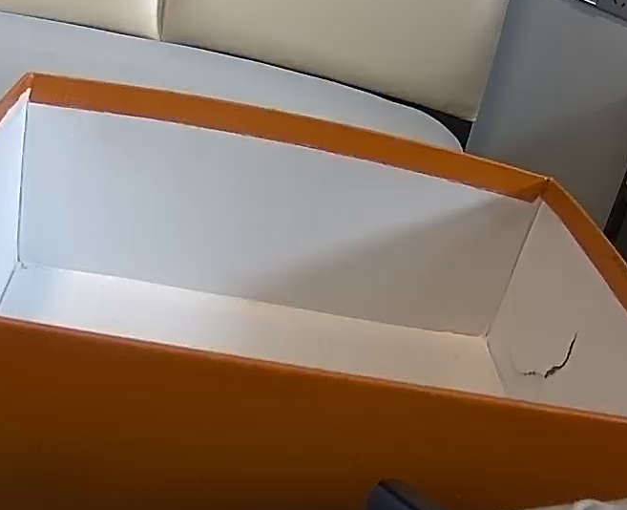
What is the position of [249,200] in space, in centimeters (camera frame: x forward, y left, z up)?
(39.3, 3.5, 3.0)

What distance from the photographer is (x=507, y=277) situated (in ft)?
1.414

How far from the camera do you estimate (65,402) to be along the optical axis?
0.602ft

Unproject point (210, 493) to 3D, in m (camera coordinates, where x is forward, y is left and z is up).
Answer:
(0.205, 0.029, -0.071)

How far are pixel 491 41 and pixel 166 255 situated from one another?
2.337ft

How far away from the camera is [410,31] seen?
37.58 inches

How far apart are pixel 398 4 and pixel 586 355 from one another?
2.342 feet

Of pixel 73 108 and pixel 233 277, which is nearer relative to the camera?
pixel 73 108

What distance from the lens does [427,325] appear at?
0.445 m

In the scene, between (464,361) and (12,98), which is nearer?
(12,98)

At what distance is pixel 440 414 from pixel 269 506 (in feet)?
0.195

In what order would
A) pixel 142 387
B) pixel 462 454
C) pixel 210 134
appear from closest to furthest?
pixel 142 387, pixel 462 454, pixel 210 134

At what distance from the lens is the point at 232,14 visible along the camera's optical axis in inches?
38.13

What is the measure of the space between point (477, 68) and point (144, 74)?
46.1 centimetres

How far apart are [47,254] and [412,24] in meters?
0.703

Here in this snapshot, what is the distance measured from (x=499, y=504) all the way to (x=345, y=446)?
6.3 centimetres

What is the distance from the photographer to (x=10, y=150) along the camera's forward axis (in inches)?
12.98

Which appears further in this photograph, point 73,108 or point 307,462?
point 73,108

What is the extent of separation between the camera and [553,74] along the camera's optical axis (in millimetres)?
1039

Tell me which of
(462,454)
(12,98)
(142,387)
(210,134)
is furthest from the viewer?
(210,134)

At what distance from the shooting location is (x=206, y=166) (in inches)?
14.98

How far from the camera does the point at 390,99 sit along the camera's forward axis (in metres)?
1.016

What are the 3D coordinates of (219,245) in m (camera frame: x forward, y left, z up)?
(0.407, 0.054, 0.005)
